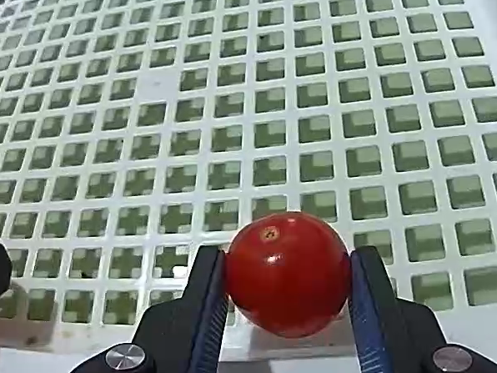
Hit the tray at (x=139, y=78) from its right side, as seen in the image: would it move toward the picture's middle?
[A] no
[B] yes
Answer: [A] no
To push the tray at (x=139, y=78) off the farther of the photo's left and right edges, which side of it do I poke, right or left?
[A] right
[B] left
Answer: [B] left
